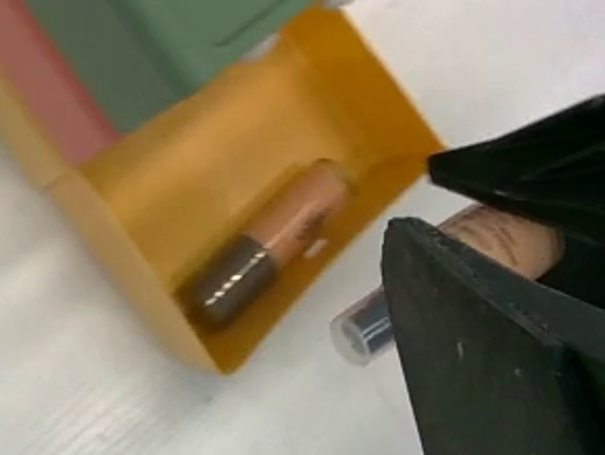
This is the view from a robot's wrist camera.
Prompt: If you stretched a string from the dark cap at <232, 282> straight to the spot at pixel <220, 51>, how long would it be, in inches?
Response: Around 8.7 inches

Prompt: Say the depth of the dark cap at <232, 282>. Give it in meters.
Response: Around 0.434 meters

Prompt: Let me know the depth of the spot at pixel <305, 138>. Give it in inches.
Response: Around 19.4 inches

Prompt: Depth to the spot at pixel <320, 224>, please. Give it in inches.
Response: Around 18.5 inches

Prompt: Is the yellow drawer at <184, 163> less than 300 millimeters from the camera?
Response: No

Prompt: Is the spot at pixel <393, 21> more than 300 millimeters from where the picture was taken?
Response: Yes

